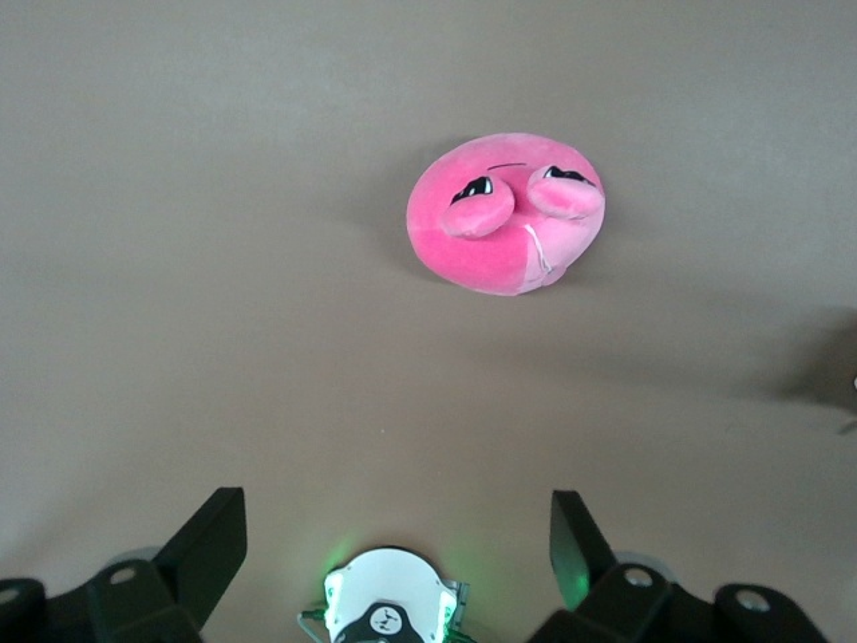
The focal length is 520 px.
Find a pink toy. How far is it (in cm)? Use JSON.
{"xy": [506, 208], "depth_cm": 40.0}
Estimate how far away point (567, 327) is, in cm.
59.5
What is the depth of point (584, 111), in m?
0.53
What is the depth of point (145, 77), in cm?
54.3
